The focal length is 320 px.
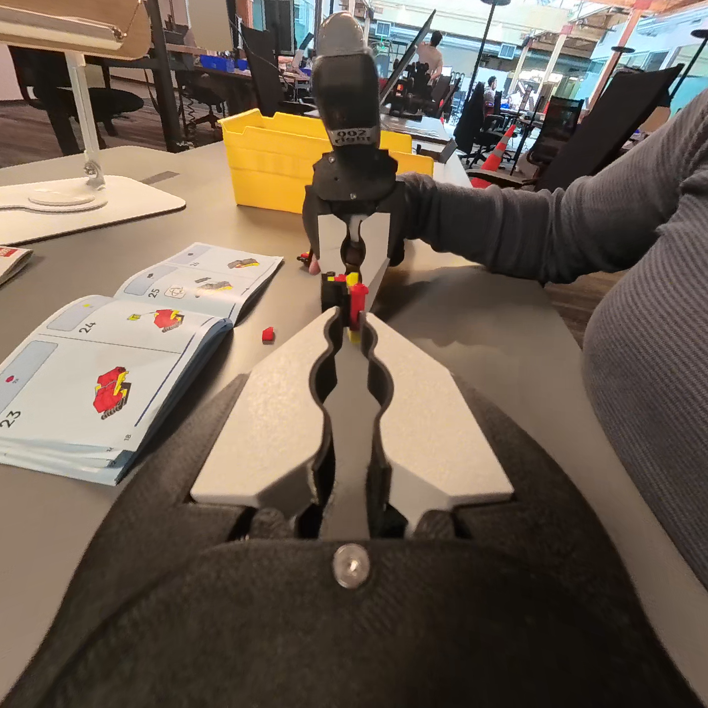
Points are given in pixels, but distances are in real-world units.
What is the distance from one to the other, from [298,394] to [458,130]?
5.140 metres

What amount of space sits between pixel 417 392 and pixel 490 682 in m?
0.057

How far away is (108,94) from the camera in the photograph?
6.969ft

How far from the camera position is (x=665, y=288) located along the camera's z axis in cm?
21.2

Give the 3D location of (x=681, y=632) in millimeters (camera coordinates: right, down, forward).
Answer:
(148, 125, 149)

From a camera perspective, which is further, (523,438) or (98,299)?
(98,299)

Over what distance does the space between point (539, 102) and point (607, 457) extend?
6.198 m

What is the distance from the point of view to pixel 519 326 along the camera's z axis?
13.02 inches

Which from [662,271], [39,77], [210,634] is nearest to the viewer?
[210,634]

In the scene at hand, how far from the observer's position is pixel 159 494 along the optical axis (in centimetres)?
6.5

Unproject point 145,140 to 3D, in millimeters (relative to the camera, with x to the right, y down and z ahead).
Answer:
(-1940, -2004, 2973)

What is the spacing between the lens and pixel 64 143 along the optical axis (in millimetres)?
1871

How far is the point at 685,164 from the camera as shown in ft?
0.814

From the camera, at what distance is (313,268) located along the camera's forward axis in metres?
0.337

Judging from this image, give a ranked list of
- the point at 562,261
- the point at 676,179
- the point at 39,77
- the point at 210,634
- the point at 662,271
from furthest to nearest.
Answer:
1. the point at 39,77
2. the point at 562,261
3. the point at 676,179
4. the point at 662,271
5. the point at 210,634

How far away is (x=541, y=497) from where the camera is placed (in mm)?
64

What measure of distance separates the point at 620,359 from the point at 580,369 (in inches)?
2.59

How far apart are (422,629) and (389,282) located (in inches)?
13.40

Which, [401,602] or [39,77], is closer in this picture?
[401,602]

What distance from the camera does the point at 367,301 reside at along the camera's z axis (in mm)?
268

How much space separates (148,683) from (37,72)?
301.3 centimetres

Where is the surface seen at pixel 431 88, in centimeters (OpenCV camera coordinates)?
(80.6, -274.3, 324.4)

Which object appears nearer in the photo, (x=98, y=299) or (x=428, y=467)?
(x=428, y=467)
